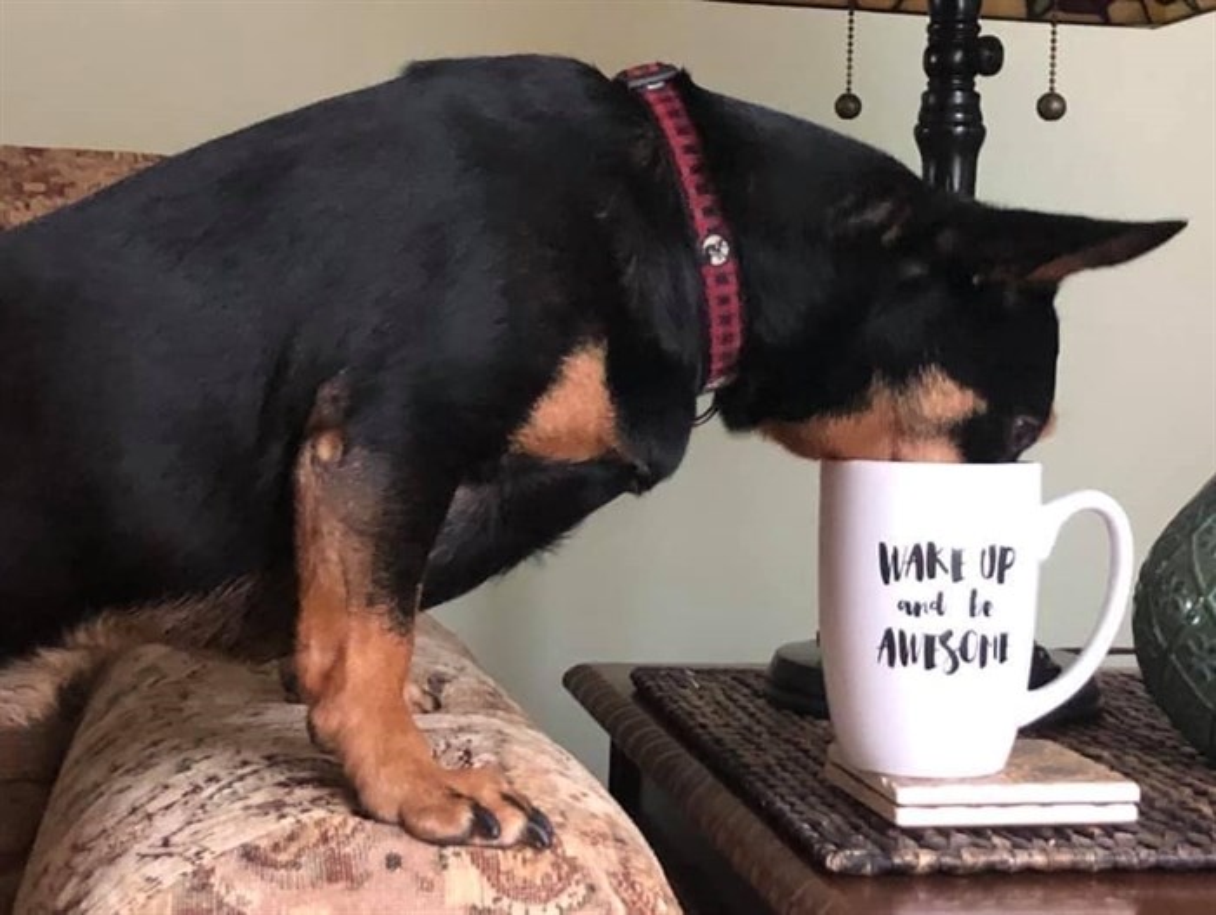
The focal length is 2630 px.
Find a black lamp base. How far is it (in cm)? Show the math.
Pixel: (810, 688)
Edges: (768, 678), (1098, 691)
Size in the image = √((1098 − 768)² + (691 − 678)²) = 330 px
Actual size ≈ 15.3 cm
Depth = focal length × actual size ÷ size in the image = 2630 × 15.3 ÷ 330 = 121.9 cm
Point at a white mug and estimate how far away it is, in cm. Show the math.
Pixel: (945, 610)
Edges: (911, 773), (977, 464)
Size in the image = √((977 − 911)² + (773 − 464)²) = 316 px
Actual size ≈ 12.2 cm
Depth = focal length × actual size ÷ size in the image = 2630 × 12.2 ÷ 316 = 101.5 cm
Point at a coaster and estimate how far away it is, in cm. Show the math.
Pixel: (1001, 794)
Edges: (827, 780), (1136, 790)
Size in the image = √((1136 − 827)² + (790 − 780)²) = 309 px
Actual size ≈ 11.9 cm
Depth = focal length × actual size ÷ size in the image = 2630 × 11.9 ÷ 309 = 101.3 cm
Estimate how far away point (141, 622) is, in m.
1.025
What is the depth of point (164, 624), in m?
1.032
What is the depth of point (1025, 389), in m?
1.073
